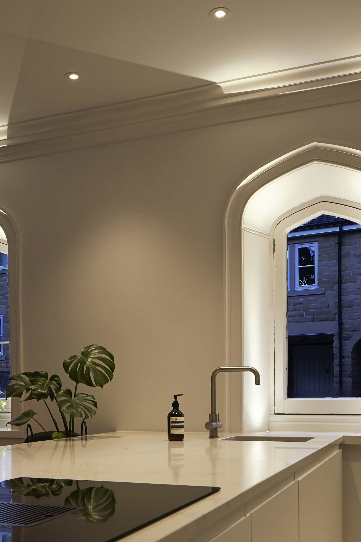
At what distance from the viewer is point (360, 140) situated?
333 cm

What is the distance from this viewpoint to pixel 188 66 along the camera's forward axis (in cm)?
333

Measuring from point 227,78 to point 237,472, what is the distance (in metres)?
2.40

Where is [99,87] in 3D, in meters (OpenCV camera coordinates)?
(-0.44, -0.98, 3.55)

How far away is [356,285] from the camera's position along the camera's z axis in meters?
3.70

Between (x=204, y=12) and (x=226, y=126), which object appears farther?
(x=226, y=126)

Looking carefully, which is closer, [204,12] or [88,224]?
[204,12]

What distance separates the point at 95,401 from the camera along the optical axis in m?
3.52

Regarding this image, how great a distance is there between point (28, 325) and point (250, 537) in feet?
9.42

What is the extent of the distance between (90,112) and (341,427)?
7.58 ft

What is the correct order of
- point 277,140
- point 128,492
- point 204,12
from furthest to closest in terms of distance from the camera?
point 277,140 > point 204,12 > point 128,492

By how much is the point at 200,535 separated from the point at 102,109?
306 centimetres

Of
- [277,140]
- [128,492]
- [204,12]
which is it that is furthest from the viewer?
[277,140]

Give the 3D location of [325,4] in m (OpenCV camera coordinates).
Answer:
(0.61, -1.11, 2.82)

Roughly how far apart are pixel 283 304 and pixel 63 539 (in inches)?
120

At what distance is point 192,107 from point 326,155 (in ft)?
2.57

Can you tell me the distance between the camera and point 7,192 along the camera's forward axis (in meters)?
4.18

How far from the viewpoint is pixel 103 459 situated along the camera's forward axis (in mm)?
1966

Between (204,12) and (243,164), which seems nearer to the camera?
(204,12)

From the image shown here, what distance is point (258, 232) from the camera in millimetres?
3779

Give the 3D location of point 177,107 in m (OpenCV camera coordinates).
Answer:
(-0.02, -0.90, 3.66)

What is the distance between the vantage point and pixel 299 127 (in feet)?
11.4

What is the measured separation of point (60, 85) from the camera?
11.6 ft
